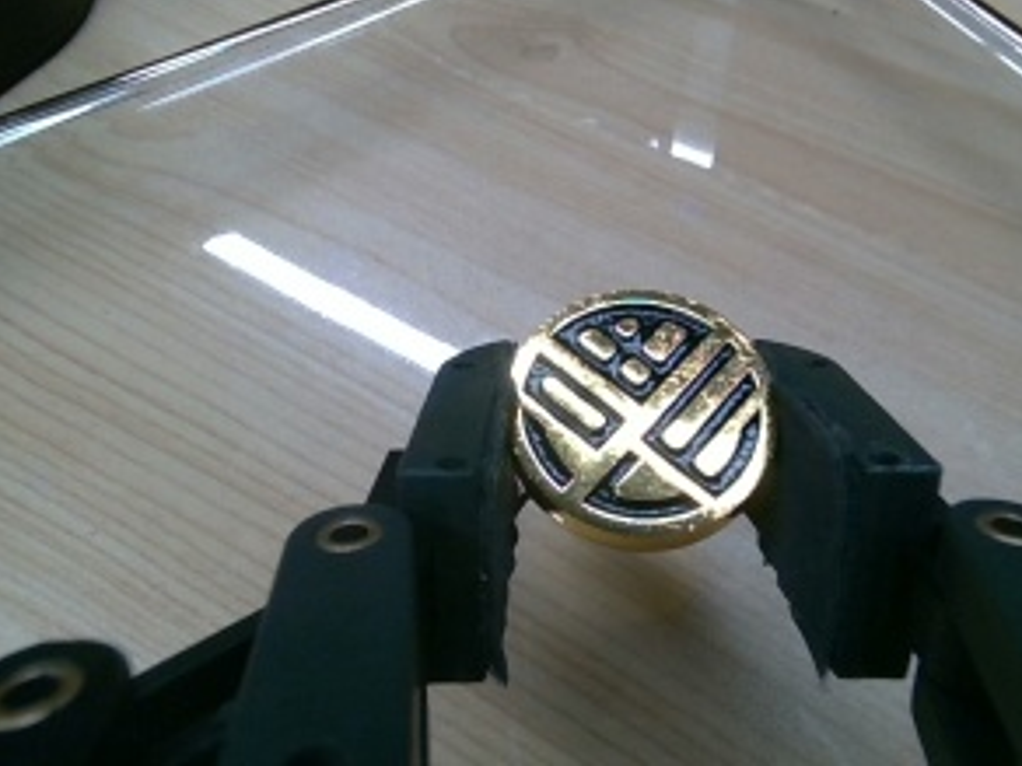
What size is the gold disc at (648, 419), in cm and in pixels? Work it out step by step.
Real size: about 2.8 cm
Edge pixels: (516, 419), (768, 419)
Size in pixels = 768 - 516 = 252 px
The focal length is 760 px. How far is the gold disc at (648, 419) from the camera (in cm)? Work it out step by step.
Depth = focal length * real size / size in pixels = 760 * 2.8 / 252 = 8.4 cm
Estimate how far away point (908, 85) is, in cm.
18.4
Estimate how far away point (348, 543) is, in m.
0.067
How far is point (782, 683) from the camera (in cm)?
12.0
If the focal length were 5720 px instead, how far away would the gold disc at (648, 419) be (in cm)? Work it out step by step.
Depth = focal length * real size / size in pixels = 5720 * 2.8 / 252 = 63.6 cm
